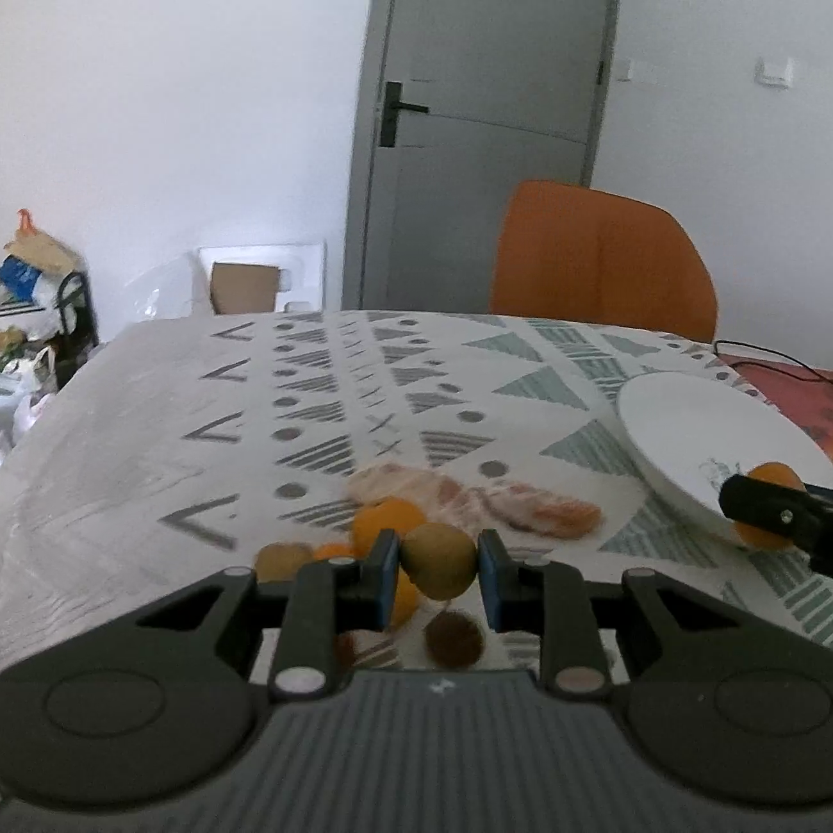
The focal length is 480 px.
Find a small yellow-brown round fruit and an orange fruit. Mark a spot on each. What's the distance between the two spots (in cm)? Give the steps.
Small yellow-brown round fruit: pixel (437, 553), depth: about 13.1 cm
Orange fruit: pixel (394, 513), depth: about 22.3 cm
Offset across the image: about 2.2 cm
Depth offset = 22.3 - 13.1 = 9.2 cm
Total distance = sqrt(offset across the image^2 + depth offset^2) = sqrt(2.2^2 + 9.2^2) = 9.5 cm
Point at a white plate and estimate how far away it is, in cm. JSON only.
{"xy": [693, 432], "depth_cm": 36.3}
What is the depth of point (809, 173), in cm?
71.8
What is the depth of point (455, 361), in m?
0.428
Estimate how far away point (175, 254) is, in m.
1.445
